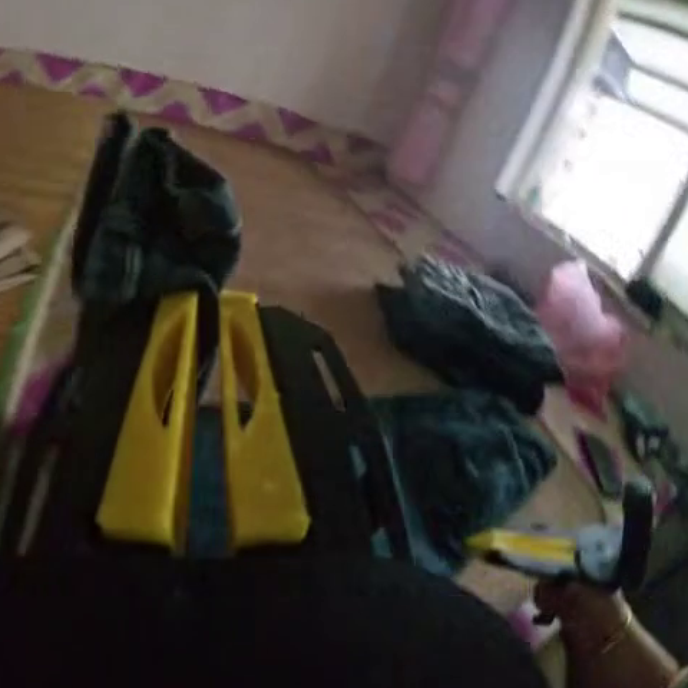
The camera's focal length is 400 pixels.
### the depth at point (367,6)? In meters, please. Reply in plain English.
I'd estimate 1.83 metres.

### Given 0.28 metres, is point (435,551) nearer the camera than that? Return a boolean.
False

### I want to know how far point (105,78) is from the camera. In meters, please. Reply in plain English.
About 1.53 metres from the camera.

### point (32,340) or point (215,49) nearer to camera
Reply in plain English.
Point (32,340) is in front.

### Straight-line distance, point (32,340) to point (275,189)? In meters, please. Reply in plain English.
Somewhere around 1.23 metres.

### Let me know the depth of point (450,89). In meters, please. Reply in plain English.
About 2.04 metres from the camera.

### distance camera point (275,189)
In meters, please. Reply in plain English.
About 1.53 metres from the camera.

